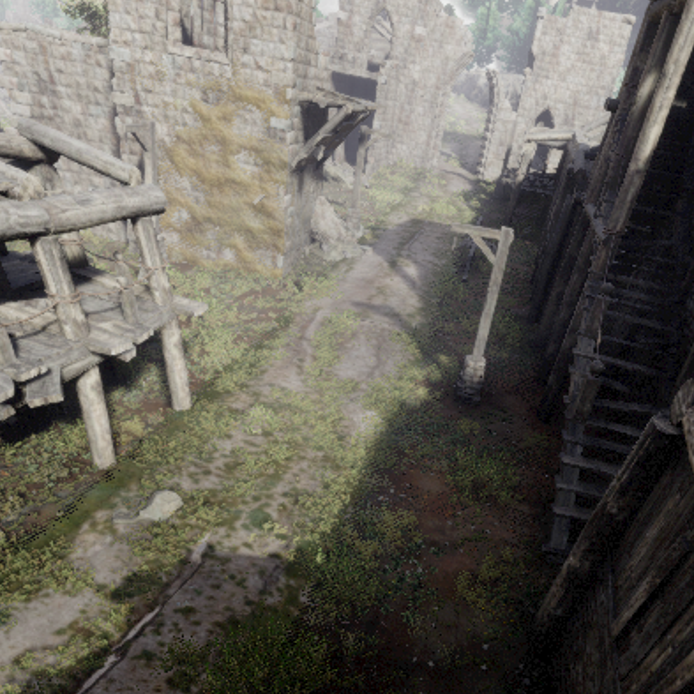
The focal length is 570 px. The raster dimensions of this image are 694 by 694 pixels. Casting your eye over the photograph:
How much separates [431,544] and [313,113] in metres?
18.5

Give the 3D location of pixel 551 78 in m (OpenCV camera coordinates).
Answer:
(14.00, -17.83, 39.25)

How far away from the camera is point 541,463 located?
1328 cm

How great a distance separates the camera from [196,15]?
83.3 feet

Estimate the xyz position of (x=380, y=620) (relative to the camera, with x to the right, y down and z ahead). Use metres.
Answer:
(0.56, 4.52, 8.80)

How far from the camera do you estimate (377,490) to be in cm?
1185

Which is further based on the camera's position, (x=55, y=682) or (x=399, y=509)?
(x=399, y=509)

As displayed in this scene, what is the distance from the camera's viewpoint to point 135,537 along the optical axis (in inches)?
393

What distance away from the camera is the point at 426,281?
2394 centimetres

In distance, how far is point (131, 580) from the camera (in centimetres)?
912

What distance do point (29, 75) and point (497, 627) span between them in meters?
24.5

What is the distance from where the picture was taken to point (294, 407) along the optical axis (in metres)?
14.5

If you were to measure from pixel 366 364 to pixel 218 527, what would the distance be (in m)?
7.71

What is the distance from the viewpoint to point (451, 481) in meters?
12.4

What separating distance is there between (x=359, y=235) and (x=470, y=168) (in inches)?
799

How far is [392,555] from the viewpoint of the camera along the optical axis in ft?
33.3

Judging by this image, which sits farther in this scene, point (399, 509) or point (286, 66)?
point (286, 66)

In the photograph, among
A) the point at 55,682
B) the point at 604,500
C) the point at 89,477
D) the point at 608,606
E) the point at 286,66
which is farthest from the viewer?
the point at 286,66

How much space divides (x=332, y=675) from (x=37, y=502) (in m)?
6.63

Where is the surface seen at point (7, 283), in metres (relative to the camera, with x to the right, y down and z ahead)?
(-6.47, -1.11, 12.10)

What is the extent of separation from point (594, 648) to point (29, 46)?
1016 inches

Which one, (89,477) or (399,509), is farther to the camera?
(89,477)

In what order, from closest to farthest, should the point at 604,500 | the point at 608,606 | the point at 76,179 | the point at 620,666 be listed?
the point at 620,666, the point at 608,606, the point at 604,500, the point at 76,179
